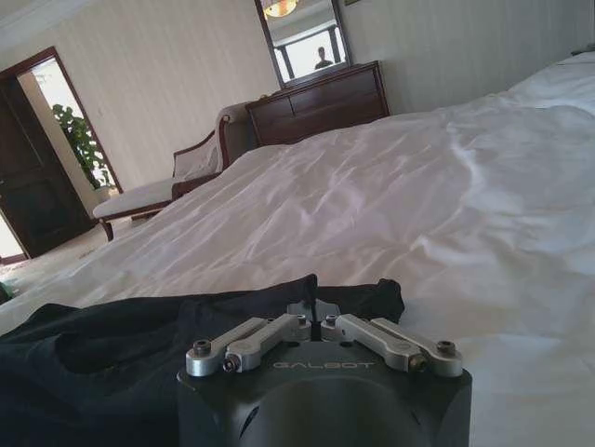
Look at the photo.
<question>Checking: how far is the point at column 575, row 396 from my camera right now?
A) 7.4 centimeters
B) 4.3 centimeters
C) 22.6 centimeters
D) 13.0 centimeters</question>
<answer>C</answer>
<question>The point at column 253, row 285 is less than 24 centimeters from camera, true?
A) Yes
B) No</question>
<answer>B</answer>
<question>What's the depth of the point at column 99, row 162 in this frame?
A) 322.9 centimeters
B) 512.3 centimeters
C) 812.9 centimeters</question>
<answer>B</answer>
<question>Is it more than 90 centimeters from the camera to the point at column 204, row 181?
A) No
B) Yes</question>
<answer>B</answer>
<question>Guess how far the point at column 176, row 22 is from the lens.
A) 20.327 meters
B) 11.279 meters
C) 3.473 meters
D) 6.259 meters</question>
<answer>C</answer>
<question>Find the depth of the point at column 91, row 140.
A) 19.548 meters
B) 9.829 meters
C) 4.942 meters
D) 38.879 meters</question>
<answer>C</answer>
